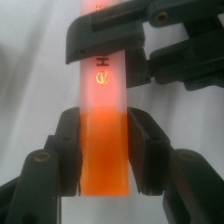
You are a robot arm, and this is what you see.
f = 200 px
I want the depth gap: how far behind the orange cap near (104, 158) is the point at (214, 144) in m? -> The gap is 0.102 metres.
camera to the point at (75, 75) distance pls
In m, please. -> Maybe 0.163 metres.
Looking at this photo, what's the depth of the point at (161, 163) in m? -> About 0.075 metres from the camera.
